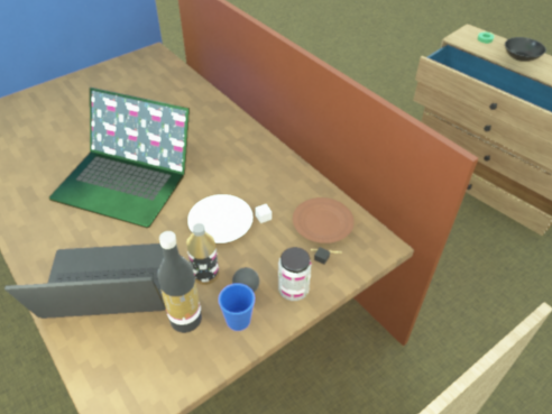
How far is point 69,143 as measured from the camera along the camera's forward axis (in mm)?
1654

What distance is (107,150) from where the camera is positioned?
1587 millimetres

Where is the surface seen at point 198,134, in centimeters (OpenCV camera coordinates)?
(-26.2, -24.4, 168.9)

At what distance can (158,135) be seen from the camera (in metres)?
1.51

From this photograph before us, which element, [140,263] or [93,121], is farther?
[93,121]

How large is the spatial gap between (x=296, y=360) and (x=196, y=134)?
87.2 cm

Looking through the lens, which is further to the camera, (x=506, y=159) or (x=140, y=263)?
(x=506, y=159)

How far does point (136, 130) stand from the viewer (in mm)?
1529

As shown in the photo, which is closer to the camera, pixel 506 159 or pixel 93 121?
pixel 93 121

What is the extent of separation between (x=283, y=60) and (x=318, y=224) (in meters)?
0.59

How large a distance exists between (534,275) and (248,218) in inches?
52.51

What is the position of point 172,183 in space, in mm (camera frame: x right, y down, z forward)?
(-311, -70, 1508)

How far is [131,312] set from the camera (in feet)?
3.98

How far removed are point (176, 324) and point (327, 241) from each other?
0.45 m

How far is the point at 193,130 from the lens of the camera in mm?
1701

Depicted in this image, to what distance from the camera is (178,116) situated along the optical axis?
1.47 m

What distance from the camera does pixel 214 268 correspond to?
4.105 ft
